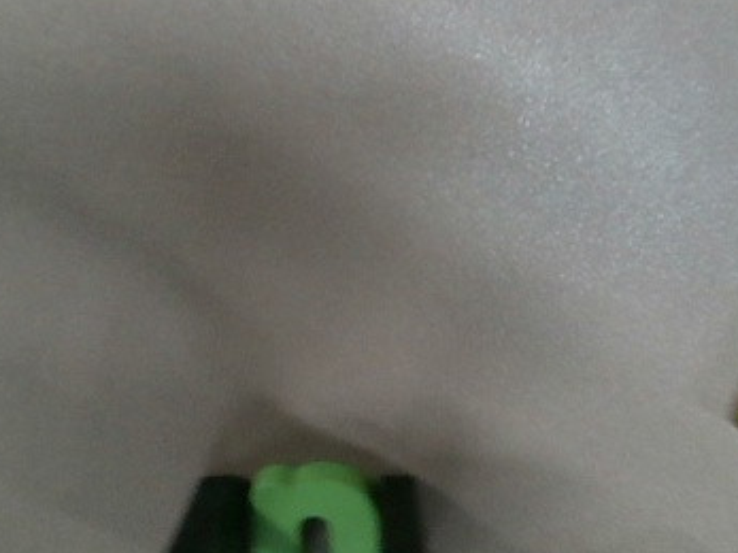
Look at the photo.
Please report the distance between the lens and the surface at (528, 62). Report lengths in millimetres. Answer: 142 millimetres
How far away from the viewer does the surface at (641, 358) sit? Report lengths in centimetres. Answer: 15.3 centimetres
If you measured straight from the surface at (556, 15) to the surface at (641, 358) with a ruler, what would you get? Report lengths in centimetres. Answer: 6.4 centimetres
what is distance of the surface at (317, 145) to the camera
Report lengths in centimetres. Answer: 14.4 centimetres
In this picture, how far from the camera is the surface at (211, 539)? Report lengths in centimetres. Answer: 13.8 centimetres
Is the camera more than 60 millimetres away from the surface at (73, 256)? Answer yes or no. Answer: yes
